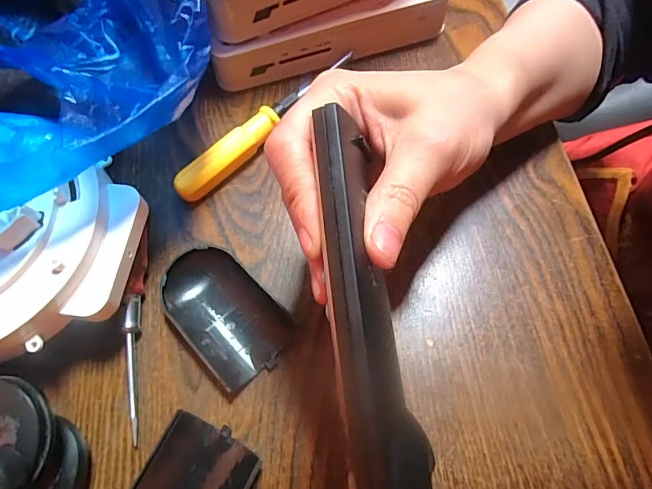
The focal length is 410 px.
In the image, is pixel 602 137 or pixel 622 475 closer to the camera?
pixel 622 475

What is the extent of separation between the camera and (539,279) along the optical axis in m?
0.25

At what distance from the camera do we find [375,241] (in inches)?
5.17

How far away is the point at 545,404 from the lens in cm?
22.0

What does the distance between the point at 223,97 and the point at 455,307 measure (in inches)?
8.63

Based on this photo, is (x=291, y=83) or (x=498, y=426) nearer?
(x=498, y=426)

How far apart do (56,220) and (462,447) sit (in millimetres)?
235

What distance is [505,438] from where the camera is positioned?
0.702 ft

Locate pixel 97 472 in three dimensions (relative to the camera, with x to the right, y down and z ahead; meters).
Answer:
(-0.119, 0.118, 0.208)

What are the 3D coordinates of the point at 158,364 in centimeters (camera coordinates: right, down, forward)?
(-9.5, 6.8, 22.9)

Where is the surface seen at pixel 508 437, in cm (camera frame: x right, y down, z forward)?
(9.1, 9.8, 21.4)

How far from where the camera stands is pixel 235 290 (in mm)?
240

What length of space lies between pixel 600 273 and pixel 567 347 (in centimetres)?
5.0

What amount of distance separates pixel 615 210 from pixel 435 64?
8.27 inches

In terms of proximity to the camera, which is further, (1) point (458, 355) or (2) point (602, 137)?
(2) point (602, 137)

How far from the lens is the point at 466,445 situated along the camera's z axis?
21.2 centimetres

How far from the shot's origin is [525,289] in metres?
0.24

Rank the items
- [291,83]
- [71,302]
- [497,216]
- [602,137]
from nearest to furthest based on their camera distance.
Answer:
1. [71,302]
2. [497,216]
3. [291,83]
4. [602,137]

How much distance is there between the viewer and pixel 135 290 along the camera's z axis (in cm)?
23.2

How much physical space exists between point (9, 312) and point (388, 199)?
18.0cm

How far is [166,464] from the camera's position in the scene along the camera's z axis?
0.20m

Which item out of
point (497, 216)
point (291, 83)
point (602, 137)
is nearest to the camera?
point (497, 216)

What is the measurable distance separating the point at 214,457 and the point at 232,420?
0.02m
